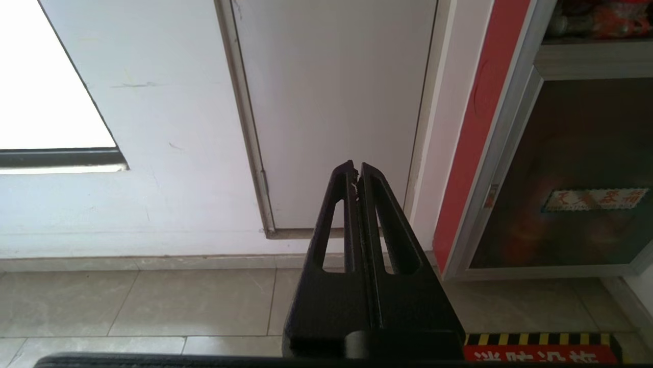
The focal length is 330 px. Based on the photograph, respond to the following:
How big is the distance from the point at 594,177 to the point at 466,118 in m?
0.373

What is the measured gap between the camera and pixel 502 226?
1026 millimetres

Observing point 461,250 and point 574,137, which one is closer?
point 574,137

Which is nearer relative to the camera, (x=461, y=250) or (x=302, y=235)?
(x=461, y=250)

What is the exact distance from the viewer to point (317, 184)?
120.8 centimetres

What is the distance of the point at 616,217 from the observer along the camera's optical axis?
1006mm

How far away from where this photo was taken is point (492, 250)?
3.635ft

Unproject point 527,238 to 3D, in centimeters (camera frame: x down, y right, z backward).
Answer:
(16.4, 64.8, -106.8)

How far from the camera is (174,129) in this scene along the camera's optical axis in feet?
3.371

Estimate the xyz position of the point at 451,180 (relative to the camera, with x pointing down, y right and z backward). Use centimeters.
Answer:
(-2.4, 40.6, -108.8)

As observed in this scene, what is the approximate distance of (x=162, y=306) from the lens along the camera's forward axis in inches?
52.34

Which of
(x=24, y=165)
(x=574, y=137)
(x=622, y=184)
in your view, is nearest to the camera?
(x=574, y=137)

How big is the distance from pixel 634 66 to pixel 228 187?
1138mm

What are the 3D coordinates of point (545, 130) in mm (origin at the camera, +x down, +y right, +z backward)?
(-139, 529, -800)

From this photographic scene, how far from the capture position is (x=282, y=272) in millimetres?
1436

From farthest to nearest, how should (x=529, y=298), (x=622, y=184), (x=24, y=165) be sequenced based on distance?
(x=529, y=298) > (x=24, y=165) > (x=622, y=184)

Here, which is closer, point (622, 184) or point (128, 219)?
point (622, 184)

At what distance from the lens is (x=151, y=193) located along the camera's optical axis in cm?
120.1

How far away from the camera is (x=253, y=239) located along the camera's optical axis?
1371 mm

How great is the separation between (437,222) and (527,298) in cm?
47.3

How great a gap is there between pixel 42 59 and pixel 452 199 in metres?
1.301

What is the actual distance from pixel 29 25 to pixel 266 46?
0.638m

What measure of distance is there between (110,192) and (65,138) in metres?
0.226
